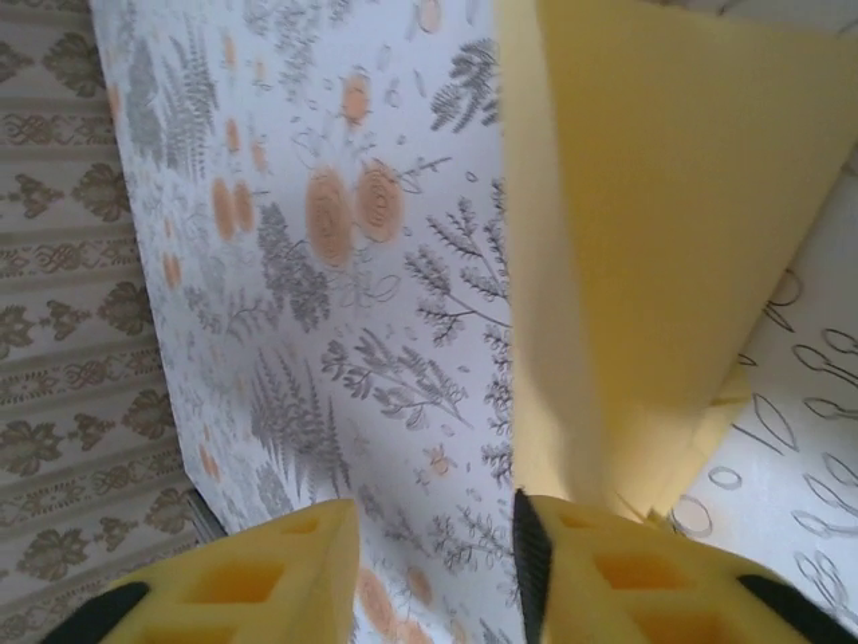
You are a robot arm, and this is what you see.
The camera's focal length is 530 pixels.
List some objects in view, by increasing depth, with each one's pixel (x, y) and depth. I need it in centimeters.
- yellow folded paper: [665, 168]; 10.4 cm
- patterned beige fabric: [94, 485]; 65.3 cm

